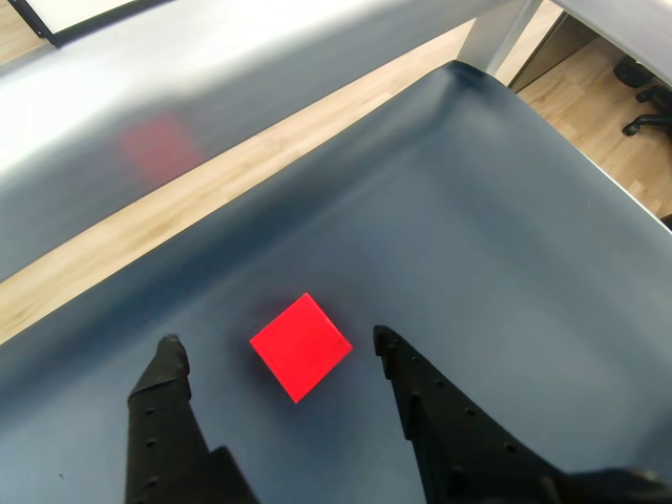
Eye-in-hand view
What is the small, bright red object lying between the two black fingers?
A cube
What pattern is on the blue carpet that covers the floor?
The floor isn't covered in blue carpet; it has a light wood look.
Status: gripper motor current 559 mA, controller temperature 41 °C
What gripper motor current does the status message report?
559 mA
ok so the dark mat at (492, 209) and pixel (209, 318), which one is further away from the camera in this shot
The dark mat at (492, 209), it's more distant.
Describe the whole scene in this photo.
A red cube sits on a dark, smooth surface between two black gripper fingers. A shiny metallic beam runs across the upper left and shows a blurry red reflection. Light wood flooring is visible beyond the surface, with part of a black wheeled base at the upper right.
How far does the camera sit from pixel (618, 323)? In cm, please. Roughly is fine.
22cm or so.
